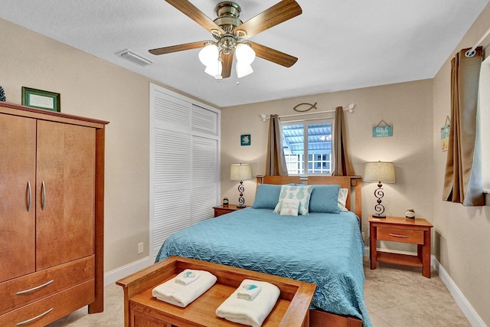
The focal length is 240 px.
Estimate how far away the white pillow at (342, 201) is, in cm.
331.1
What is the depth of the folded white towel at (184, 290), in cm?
143.3
